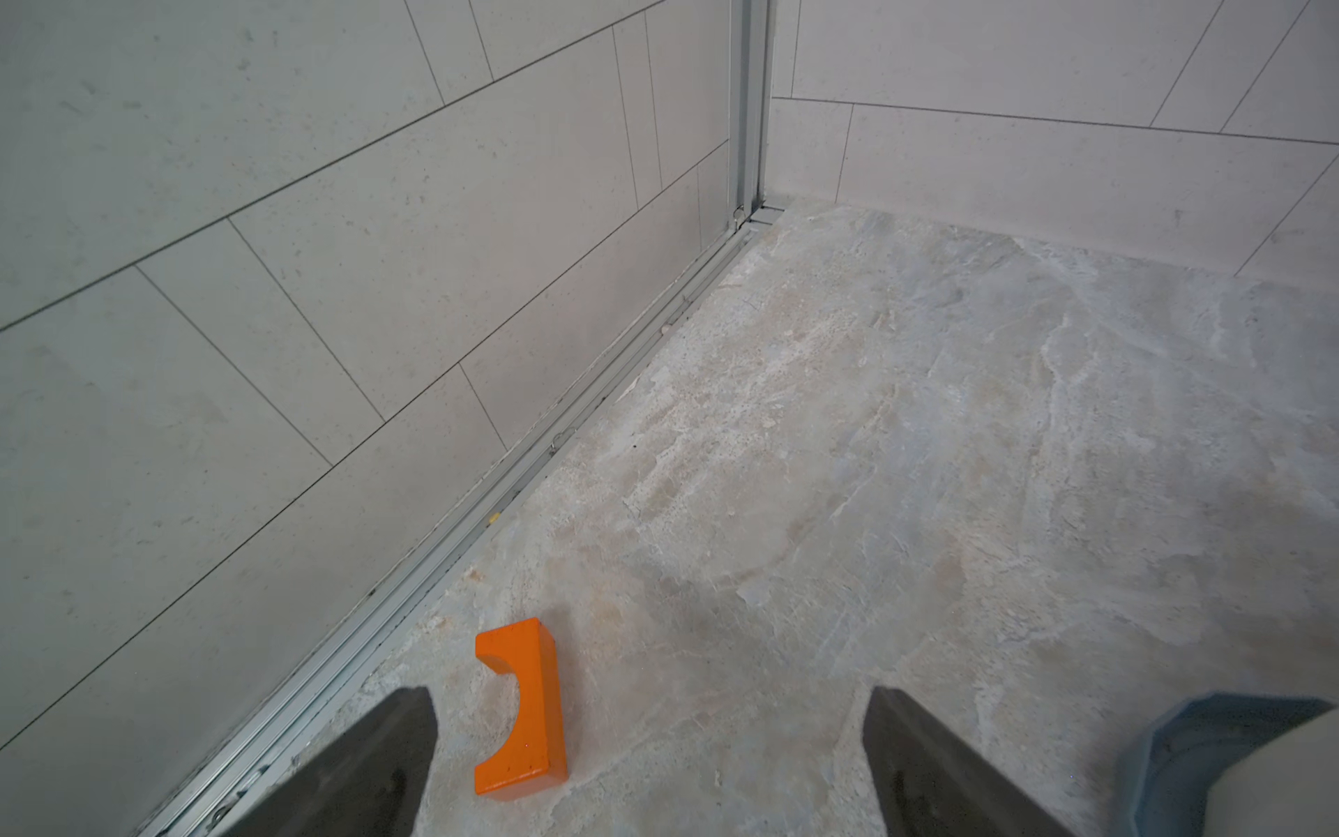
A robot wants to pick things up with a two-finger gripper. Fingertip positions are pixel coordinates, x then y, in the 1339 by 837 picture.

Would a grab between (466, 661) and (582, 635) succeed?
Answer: Yes

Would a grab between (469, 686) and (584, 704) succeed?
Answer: Yes

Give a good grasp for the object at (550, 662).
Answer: [[520, 617], [551, 827]]

